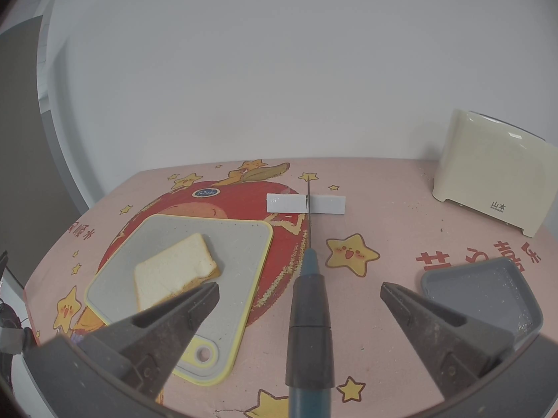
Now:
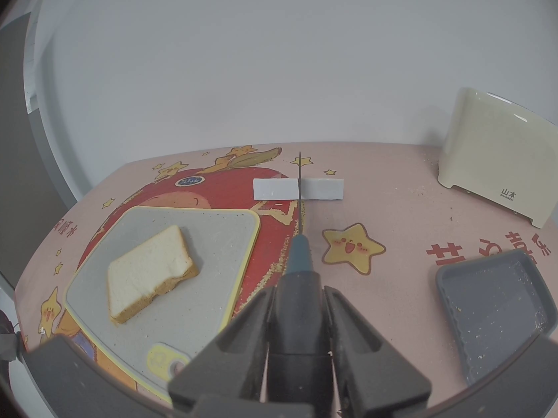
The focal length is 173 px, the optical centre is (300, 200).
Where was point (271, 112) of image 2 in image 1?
[280, 129]
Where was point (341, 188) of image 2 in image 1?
[343, 204]
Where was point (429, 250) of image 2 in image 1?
[418, 257]
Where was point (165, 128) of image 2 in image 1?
[180, 140]
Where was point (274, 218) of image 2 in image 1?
[285, 229]
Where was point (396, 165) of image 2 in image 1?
[394, 180]
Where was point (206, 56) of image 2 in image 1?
[220, 76]
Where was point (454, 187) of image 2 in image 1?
[447, 201]
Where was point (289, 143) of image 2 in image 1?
[295, 158]
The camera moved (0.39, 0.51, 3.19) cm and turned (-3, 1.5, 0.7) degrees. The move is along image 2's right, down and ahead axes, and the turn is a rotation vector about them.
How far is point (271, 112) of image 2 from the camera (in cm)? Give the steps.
In image 1: (280, 129)
Lens distortion: too large to triangulate
Estimated depth ≈ 34.6 cm
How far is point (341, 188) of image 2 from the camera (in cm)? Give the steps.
In image 1: (343, 204)
Lens distortion: small
With the camera's turn undone = (343, 204) rotated by (3, -1.5, -0.7) degrees = (338, 194)
Shift in y = 194 − 188 = 6 px, too small to triangulate
Estimated depth ≈ 19.9 cm
